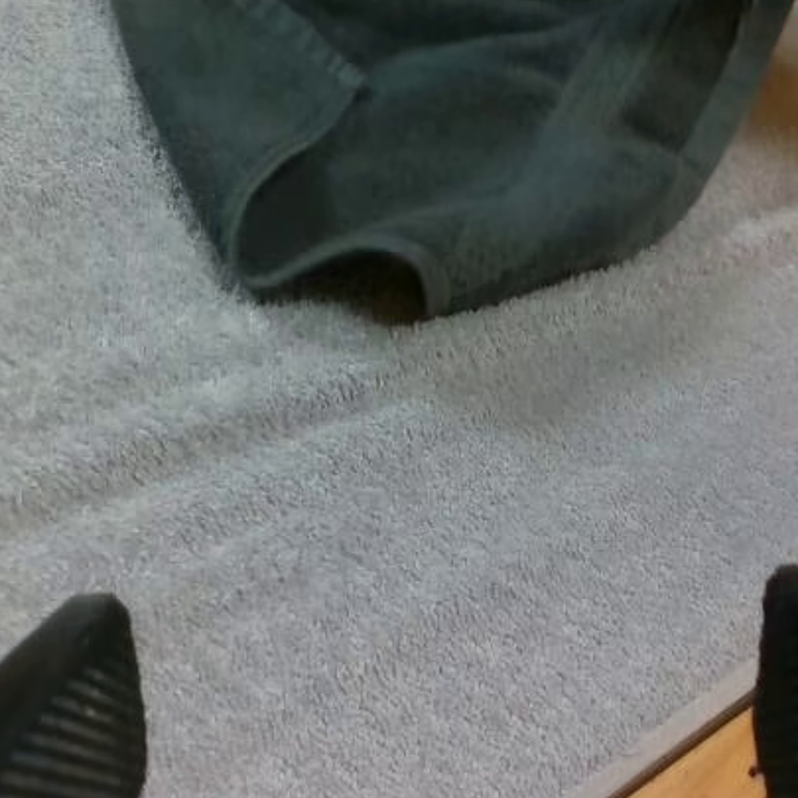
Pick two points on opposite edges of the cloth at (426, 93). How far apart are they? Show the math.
Real span ≈ 24.2 cm
Edges: (142, 93), (753, 93)
Apparent span = 753 − 142 = 611 px
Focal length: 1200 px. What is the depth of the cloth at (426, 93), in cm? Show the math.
Distance = focal length × real span ÷ apparent span = 1200 × 24.2 ÷ 611 = 47.5 cm
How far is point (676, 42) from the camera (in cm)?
49.3
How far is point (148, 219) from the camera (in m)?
0.40
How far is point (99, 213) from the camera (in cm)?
39.1
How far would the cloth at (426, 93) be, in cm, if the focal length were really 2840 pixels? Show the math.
Distance = focal length × real span ÷ apparent span = 2840 × 24.2 ÷ 611 = 112.5 cm
